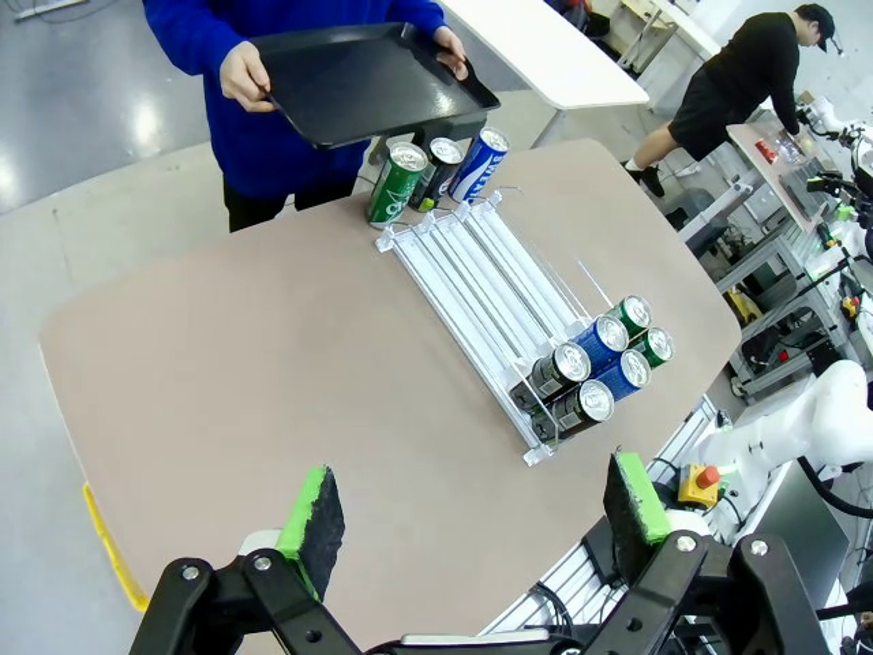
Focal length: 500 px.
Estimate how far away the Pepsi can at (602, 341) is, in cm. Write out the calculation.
Real size ≈ 5.2 cm
Opposite edges: (589, 327), (617, 357)
Apparent size = √((617 - 589)² + (357 - 327)²) = 41 px
Distance = focal length · real size / apparent size = 500 · 5.2 / 41 = 63.4 cm
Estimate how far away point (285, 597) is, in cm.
8.6
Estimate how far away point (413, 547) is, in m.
0.530
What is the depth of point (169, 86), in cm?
179.0
